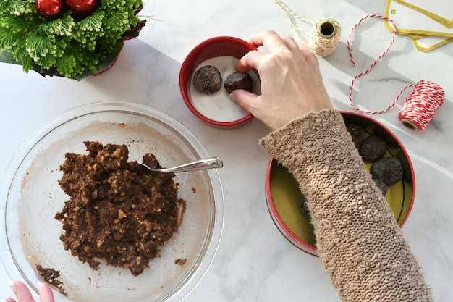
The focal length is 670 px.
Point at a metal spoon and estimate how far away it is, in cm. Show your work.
Location: (191, 166)
Edges: (140, 165), (223, 162)
Size in the image = √((223 − 140)² + (165 − 162)²) = 83 px
Actual size ≈ 8.0 cm
Distance = focal length × actual size ÷ size in the image = 670 × 8.0 ÷ 83 = 64.6 cm
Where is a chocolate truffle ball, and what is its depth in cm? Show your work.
Location: (388, 170)
Edges: (371, 166), (401, 174)
Size in the image = √((401 − 371)² + (174 − 166)²) = 31 px
Actual size ≈ 3.2 cm
Distance = focal length × actual size ÷ size in the image = 670 × 3.2 ÷ 31 = 69.2 cm
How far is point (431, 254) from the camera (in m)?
0.720
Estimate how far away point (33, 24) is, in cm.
61.8
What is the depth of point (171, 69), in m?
0.735
